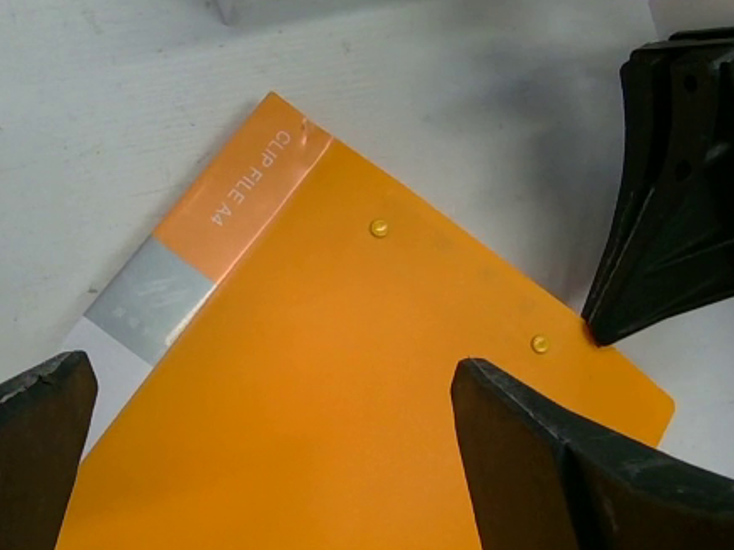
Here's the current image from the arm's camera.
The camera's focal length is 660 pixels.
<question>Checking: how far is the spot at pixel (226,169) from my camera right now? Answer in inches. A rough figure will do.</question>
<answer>Approx. 11 in</answer>
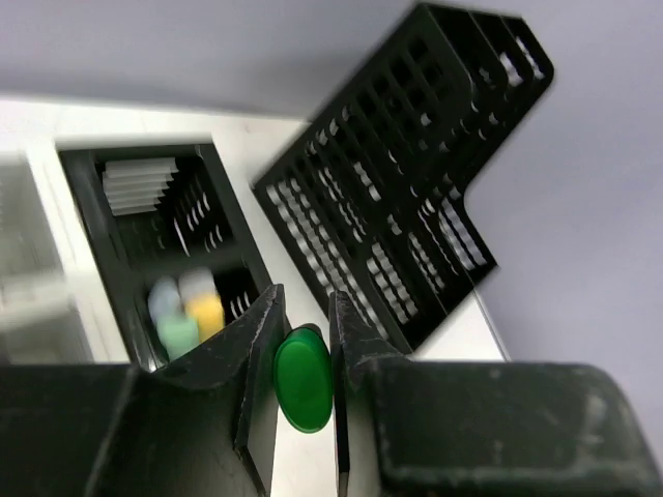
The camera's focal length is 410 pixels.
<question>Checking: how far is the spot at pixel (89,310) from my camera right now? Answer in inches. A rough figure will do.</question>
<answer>Approx. 9 in</answer>
